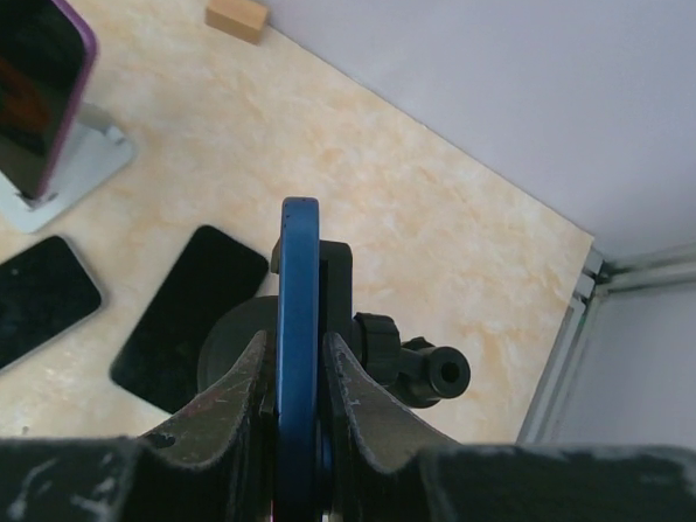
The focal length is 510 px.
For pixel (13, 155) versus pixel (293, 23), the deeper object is pixel (293, 23).
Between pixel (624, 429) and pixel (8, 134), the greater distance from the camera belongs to pixel (624, 429).
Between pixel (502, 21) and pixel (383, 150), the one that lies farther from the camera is pixel (383, 150).
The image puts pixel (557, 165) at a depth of 472 millimetres.
